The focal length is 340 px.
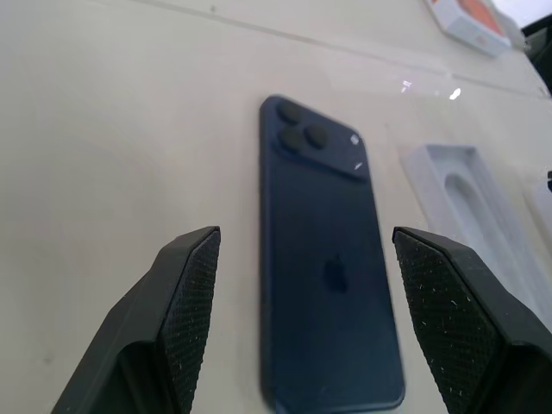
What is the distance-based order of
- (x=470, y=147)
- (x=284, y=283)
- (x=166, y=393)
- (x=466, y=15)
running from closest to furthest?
(x=166, y=393), (x=284, y=283), (x=470, y=147), (x=466, y=15)

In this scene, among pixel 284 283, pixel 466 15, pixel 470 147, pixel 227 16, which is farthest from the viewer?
pixel 466 15

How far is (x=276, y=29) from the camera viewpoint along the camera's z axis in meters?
0.238

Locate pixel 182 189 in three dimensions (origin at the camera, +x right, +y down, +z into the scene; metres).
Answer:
(-0.040, -0.008, 0.146)

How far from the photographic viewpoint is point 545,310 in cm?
25.6

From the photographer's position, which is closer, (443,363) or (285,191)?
(443,363)

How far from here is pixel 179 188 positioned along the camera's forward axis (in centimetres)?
14.6

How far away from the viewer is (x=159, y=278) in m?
0.070

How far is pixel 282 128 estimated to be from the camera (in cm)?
18.5

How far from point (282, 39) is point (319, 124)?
0.257 ft

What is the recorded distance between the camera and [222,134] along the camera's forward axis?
0.561ft

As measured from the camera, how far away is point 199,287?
82mm

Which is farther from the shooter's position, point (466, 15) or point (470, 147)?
point (466, 15)

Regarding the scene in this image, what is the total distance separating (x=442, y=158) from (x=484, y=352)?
0.801 feet

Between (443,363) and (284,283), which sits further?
(284,283)

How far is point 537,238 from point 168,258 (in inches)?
14.46

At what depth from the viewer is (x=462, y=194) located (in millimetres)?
278

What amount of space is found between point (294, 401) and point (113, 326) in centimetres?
8.8

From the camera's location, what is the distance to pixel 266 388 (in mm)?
124

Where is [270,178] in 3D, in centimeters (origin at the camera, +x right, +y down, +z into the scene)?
(-0.2, -1.5, 16.7)

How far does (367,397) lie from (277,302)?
0.058 metres

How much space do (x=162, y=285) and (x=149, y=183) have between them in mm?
82

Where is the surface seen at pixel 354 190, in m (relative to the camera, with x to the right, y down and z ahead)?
(0.046, -0.011, 0.200)
